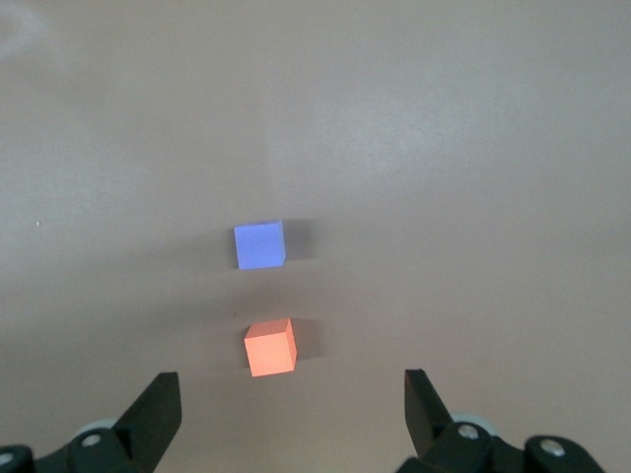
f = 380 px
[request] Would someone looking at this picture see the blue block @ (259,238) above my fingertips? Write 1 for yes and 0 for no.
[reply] 1
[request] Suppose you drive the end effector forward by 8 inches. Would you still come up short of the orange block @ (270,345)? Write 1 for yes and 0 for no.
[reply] 1
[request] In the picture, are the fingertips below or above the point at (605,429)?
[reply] above
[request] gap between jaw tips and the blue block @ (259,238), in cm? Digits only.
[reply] 37.0
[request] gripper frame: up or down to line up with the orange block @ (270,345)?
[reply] down
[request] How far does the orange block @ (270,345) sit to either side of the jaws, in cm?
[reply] left 5.3
